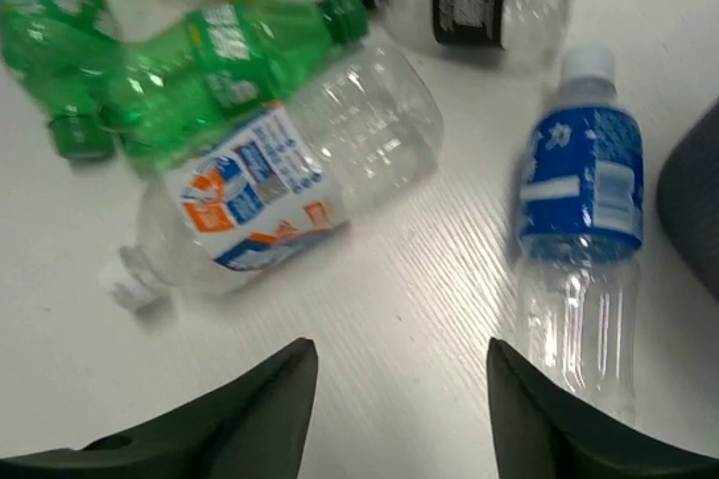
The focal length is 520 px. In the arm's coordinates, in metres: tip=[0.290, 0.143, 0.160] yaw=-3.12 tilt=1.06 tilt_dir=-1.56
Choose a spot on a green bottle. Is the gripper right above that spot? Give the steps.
Green bottle: pixel (218, 69)
Spot straight below the gripper: (408, 368)
Offset right in the image ≈ -0.103 m
Offset up in the image ≈ 0.154 m
Image right, in the arm's axes = (cos(yaw), sin(yaw)) = (cos(-3.12), sin(-3.12)) = (-1.000, -0.022)
Image up, in the arm's axes = (-sin(yaw), cos(yaw)) = (0.022, -1.000)
Move = offset right × image right + offset up × image up = -0.103 × (-1.000, -0.022) + 0.154 × (0.022, -1.000) = (0.106, -0.152) m
Goal = tip + move = (0.290, 0.143) + (0.106, -0.152) = (0.396, -0.009) m
Distance to move = √(0.106² + (-0.152)²) = 0.185 m
Lined up (within 0.02 m)? 0.185 ≥ 0.02, so no
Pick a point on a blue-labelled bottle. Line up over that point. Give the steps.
Blue-labelled bottle: pixel (579, 193)
Spot straight below the gripper: (408, 368)
Offset right in the image ≈ 0.083 m
Offset up in the image ≈ 0.083 m
Image right, in the arm's axes = (cos(yaw), sin(yaw)) = (cos(-3.12), sin(-3.12)) = (-1.000, -0.022)
Image up, in the arm's axes = (-sin(yaw), cos(yaw)) = (0.022, -1.000)
Move = offset right × image right + offset up × image up = 0.083 × (-1.000, -0.022) + 0.083 × (0.022, -1.000) = (-0.081, -0.085) m
Goal = tip + move = (0.290, 0.143) + (-0.081, -0.085) = (0.209, 0.058) m
Distance to move = √((-0.081)² + (-0.085)²) = 0.117 m
Lined up already (within 0.02 m)? 0.117 ≥ 0.02, so no
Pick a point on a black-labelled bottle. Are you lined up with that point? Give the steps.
Black-labelled bottle: pixel (475, 3)
Spot straight below the gripper: (408, 368)
Offset right in the image ≈ 0.035 m
Offset up in the image ≈ 0.199 m
Image right, in the arm's axes = (cos(yaw), sin(yaw)) = (cos(-3.12), sin(-3.12)) = (-1.000, -0.022)
Image up, in the arm's axes = (-sin(yaw), cos(yaw)) = (0.022, -1.000)
Move = offset right × image right + offset up × image up = 0.035 × (-1.000, -0.022) + 0.199 × (0.022, -1.000) = (-0.031, -0.200) m
Goal = tip + move = (0.290, 0.143) + (-0.031, -0.200) = (0.259, -0.057) m
Distance to move = √((-0.031)² + (-0.200)²) = 0.202 m
Lined up (within 0.02 m)? 0.202 ≥ 0.02, so no
